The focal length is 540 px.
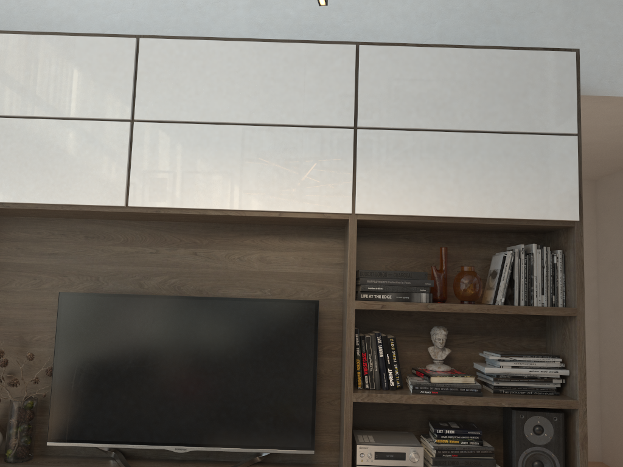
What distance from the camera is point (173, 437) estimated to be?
2459 millimetres

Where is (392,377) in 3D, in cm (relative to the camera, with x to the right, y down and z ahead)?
(36, 64, 240)

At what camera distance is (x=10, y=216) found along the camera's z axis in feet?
8.86

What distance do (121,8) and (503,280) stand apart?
2363 mm

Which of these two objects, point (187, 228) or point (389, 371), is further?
point (187, 228)

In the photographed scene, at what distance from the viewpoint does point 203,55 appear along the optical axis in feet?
8.02

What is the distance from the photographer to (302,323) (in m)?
2.51

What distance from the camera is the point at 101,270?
8.77 ft

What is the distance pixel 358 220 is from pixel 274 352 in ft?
2.38

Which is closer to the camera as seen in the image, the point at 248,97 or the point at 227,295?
the point at 248,97

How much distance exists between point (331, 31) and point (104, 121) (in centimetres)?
124

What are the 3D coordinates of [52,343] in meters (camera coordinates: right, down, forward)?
(-1.27, 0.54, 2.64)

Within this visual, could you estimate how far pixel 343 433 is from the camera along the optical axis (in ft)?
7.58

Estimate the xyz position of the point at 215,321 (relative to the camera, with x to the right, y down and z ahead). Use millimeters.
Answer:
(-446, 410, 2514)

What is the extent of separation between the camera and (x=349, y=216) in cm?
239

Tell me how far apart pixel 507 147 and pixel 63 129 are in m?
1.98

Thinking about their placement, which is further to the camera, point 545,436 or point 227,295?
point 227,295

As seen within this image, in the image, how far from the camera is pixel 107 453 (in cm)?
255

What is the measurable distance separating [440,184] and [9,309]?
7.07ft

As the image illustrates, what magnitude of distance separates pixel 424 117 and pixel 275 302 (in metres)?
1.09

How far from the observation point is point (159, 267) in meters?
2.68
